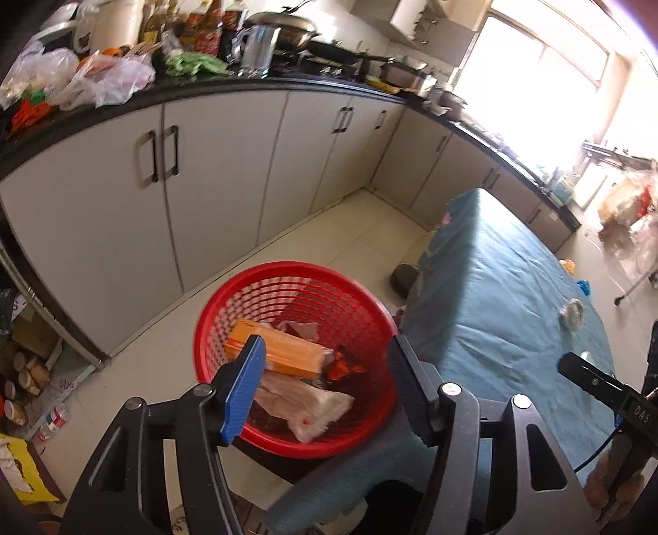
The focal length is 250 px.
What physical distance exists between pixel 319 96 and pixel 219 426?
3.075 feet

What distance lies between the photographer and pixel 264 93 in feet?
1.783

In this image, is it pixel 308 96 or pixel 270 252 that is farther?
pixel 270 252

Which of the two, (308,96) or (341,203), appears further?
(341,203)

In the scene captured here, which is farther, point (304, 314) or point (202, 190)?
point (202, 190)

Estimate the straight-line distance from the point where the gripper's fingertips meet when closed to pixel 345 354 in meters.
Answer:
0.189

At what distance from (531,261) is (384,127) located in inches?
49.84

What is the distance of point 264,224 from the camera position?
1.030 meters

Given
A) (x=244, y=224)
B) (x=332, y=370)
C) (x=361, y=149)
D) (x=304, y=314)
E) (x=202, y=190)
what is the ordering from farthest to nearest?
1. (x=361, y=149)
2. (x=244, y=224)
3. (x=202, y=190)
4. (x=304, y=314)
5. (x=332, y=370)

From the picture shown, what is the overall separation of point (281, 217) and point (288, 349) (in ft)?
3.052

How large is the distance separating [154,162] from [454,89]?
7.458ft

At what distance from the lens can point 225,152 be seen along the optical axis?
596 mm

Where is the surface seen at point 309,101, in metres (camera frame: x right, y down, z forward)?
(-0.060, -0.578, 0.708)

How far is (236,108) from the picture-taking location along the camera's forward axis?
51.4cm

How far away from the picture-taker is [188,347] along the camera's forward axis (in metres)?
0.769

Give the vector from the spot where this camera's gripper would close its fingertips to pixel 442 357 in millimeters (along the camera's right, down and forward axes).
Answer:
(97, 36, 57)

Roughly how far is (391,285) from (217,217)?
2.953ft

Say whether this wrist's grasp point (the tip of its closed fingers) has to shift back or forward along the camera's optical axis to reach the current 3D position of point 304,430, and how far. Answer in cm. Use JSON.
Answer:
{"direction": "forward", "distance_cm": 7.6}

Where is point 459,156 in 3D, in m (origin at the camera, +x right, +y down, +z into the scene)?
(0.864, -0.763, 1.365)

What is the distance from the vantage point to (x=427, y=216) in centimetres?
172.0

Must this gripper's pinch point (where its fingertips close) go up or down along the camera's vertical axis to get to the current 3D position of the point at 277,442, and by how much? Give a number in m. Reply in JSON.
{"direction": "down", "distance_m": 0.099}

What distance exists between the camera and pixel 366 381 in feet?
0.899

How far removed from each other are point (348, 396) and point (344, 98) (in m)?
1.023

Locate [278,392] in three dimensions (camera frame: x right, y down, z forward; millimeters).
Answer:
(-52, 128, 247)

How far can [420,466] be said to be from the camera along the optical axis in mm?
131

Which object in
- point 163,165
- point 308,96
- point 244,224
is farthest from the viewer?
point 244,224

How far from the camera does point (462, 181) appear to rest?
1433 millimetres
